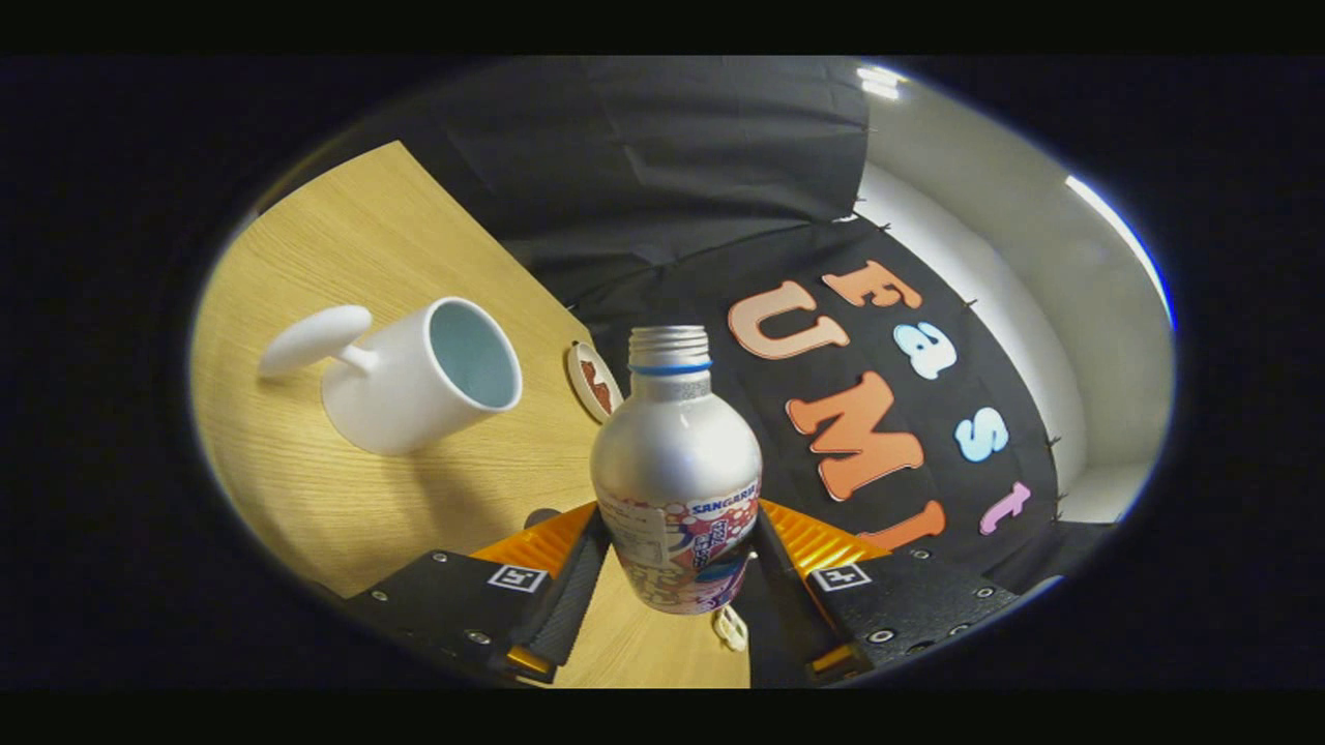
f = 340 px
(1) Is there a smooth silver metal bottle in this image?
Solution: yes
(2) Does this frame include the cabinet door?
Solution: no
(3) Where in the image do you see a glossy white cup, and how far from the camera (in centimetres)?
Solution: (419, 379), 12 cm
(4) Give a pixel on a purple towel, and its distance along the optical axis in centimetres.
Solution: This image doesn't seem to have a purple towel in it.
